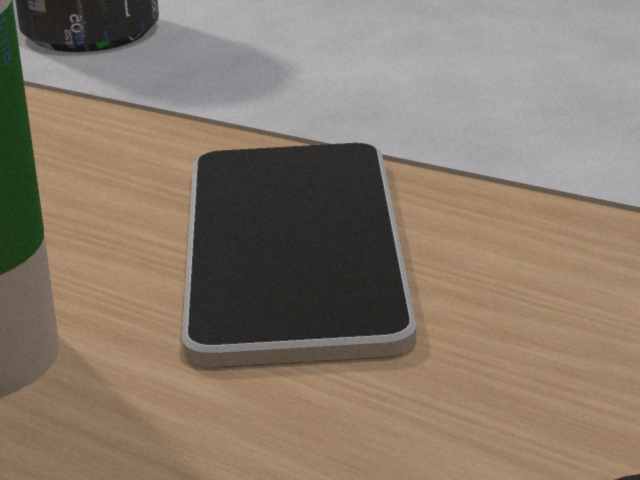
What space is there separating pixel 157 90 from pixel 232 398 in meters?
0.250

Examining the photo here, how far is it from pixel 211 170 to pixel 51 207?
0.062m

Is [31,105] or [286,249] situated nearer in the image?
[286,249]

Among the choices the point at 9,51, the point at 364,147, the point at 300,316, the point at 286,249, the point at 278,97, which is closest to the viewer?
the point at 9,51

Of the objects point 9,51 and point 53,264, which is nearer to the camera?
point 9,51

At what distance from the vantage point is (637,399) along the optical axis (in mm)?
455

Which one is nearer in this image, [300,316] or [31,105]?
[300,316]

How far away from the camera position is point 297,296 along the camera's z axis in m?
0.501

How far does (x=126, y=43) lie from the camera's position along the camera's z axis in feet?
2.412

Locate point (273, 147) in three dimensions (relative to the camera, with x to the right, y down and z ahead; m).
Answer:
(-0.018, -0.036, 0.608)

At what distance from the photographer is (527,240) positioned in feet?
1.794

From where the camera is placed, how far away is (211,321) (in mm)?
489

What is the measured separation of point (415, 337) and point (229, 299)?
62 millimetres

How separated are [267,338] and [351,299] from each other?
0.113 ft

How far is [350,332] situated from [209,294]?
5.3cm

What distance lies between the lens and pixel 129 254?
0.550 metres

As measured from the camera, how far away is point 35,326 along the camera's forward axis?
47.2 centimetres

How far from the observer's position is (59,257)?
550 millimetres

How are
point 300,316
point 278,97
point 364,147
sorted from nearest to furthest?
point 300,316
point 364,147
point 278,97

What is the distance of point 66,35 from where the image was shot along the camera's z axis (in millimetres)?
720

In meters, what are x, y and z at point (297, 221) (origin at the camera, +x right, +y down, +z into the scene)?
(-0.008, -0.007, 0.549)

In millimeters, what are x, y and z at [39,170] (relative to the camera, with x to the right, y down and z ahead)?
(-111, -28, 618)

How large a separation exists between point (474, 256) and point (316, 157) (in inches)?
3.50
